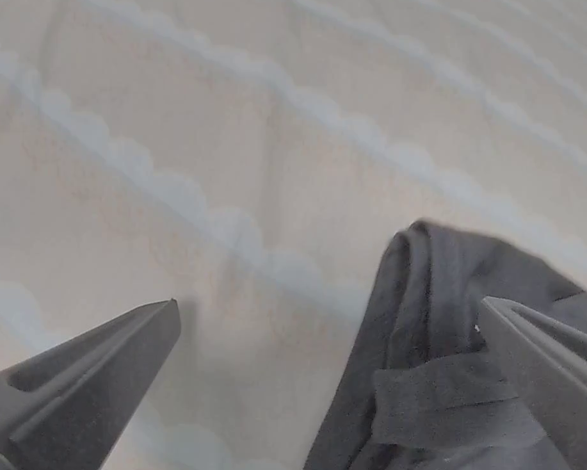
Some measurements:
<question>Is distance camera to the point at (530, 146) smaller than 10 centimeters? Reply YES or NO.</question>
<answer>NO</answer>
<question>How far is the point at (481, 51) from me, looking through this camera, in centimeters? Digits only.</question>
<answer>19.4</answer>
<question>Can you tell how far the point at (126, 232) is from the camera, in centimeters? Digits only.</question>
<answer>13.1</answer>
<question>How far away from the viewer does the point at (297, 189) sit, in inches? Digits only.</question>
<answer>5.8</answer>
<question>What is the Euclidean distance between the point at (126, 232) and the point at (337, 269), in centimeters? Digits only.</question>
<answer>8.7</answer>
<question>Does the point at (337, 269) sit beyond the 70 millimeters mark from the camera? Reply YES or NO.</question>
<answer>YES</answer>
